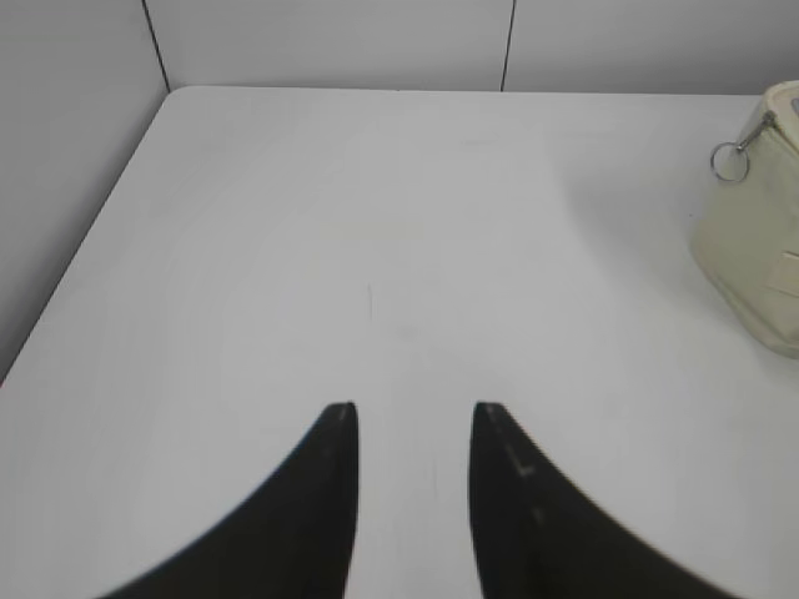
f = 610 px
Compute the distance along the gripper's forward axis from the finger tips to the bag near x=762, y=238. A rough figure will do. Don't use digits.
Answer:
three hundred twelve millimetres
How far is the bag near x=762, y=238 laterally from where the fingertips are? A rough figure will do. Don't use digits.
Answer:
right: two hundred forty-seven millimetres
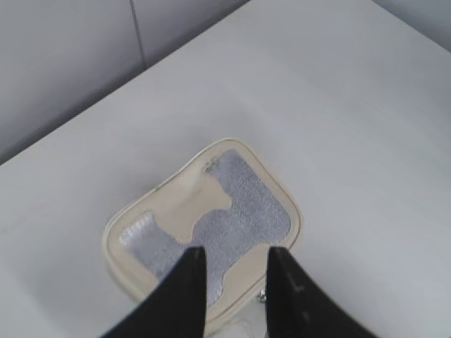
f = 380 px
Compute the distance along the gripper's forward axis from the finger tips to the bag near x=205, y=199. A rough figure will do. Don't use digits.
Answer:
two hundred thirty-four millimetres
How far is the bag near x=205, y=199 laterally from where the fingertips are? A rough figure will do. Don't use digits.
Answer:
left: twenty-six millimetres
